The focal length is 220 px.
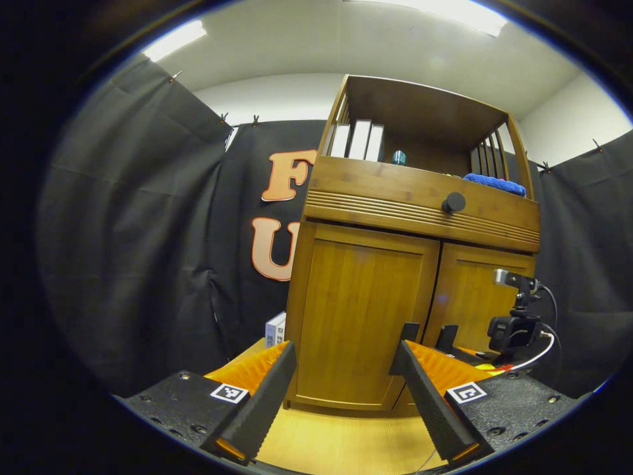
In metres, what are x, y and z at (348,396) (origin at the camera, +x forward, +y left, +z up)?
(0.370, -0.057, -0.436)

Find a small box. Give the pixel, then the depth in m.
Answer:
[272,328], 0.610 m

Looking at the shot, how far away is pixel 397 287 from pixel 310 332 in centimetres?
20.4

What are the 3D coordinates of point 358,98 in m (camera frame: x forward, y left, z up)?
(0.615, -0.129, 0.589)

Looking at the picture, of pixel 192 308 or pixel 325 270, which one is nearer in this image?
pixel 325 270

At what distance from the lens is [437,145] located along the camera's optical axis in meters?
0.747

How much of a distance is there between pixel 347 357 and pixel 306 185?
82.3 cm

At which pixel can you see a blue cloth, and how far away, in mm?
(495, 183), 362 mm

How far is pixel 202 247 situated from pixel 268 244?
1.161 feet

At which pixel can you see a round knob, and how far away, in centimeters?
(453,202), 32.0 centimeters

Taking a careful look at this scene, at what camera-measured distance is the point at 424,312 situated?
1.164ft

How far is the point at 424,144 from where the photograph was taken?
76.0cm

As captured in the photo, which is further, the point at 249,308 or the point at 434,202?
the point at 249,308

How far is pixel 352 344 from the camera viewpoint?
37.7 centimetres

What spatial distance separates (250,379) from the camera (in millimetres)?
86

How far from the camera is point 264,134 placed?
3.532ft

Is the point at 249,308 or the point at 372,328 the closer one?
the point at 372,328

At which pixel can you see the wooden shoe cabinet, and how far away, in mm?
(390, 264), 375 mm

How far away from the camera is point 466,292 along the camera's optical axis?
13.42 inches

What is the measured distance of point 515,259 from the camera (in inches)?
12.29

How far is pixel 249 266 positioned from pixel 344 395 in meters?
0.793
